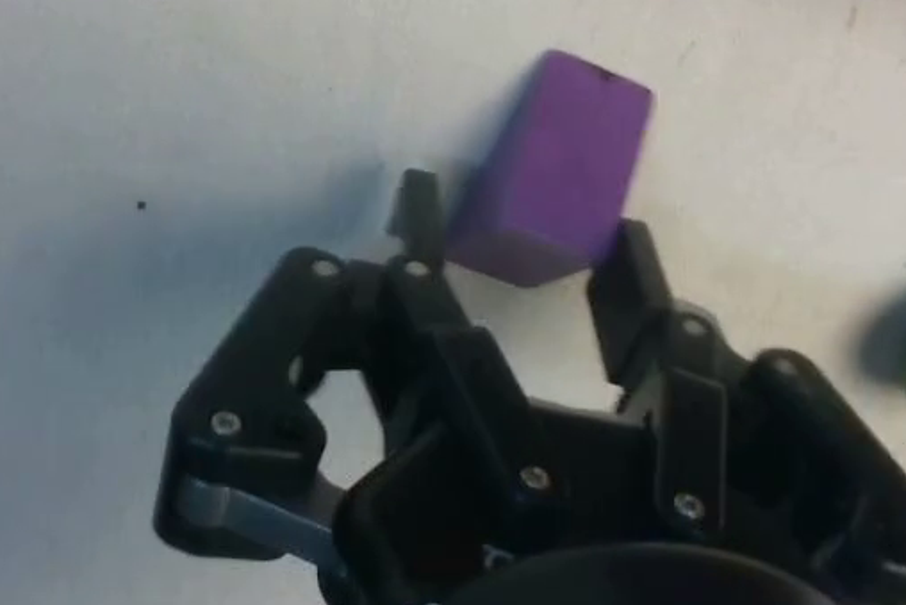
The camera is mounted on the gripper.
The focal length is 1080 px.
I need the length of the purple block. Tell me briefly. around 5.4 cm
